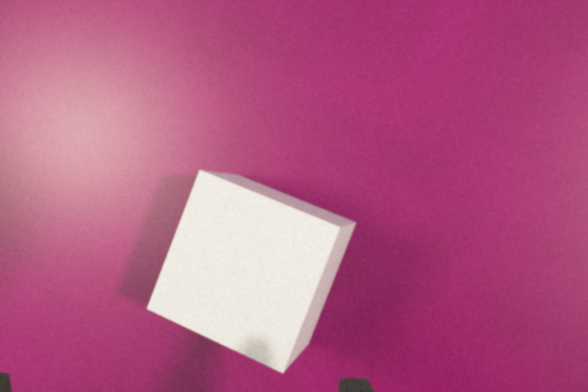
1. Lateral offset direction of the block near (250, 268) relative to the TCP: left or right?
Right
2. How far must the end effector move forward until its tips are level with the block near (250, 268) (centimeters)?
Approximately 4.5 centimeters
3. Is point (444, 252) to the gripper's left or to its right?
Right
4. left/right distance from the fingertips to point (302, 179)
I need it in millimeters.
27 millimeters right
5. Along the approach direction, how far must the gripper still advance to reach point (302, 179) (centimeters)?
Approximately 8.3 centimeters
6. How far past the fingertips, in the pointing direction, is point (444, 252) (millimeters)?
Approximately 66 millimeters
